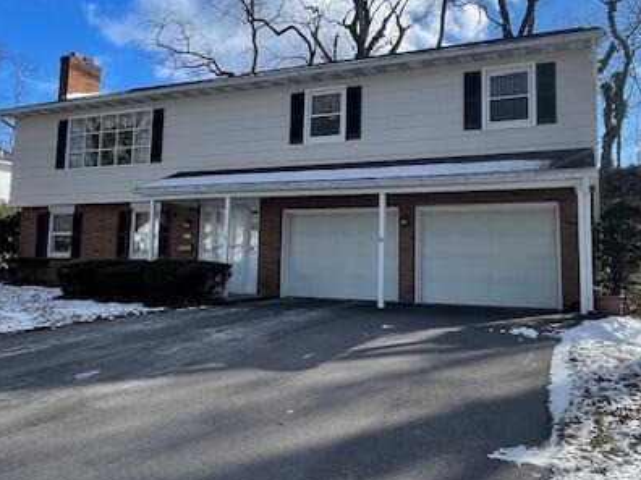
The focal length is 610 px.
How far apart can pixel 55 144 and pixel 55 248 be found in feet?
10.2

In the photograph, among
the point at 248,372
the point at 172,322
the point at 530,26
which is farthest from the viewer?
the point at 530,26

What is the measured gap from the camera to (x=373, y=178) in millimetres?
12264

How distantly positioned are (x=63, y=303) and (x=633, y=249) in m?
11.1

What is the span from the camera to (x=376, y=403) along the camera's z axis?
571 cm

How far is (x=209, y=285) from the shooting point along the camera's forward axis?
13.0 meters

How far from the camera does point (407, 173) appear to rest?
1231 centimetres

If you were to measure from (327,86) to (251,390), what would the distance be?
10230 millimetres

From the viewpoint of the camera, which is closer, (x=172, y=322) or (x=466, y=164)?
(x=172, y=322)

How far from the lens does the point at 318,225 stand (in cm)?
1486

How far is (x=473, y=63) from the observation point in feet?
43.1

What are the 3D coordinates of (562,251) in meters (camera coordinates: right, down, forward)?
(4.84, 0.22, 11.97)

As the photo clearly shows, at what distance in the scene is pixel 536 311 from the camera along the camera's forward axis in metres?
11.7

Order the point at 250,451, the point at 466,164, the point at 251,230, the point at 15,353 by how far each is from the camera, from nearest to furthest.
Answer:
the point at 250,451
the point at 15,353
the point at 466,164
the point at 251,230

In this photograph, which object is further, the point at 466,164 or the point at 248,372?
the point at 466,164

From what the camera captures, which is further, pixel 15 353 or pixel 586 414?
pixel 15 353

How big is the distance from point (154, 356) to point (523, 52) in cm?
960

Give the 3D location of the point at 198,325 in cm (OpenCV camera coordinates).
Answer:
(-195, 137, 1010)

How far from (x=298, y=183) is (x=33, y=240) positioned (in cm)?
1010

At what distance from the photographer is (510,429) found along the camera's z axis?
4936 millimetres

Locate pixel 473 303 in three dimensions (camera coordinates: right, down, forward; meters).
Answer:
(3.25, 1.33, 12.87)

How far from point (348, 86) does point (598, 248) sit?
22.5 ft

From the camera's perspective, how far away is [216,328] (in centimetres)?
975
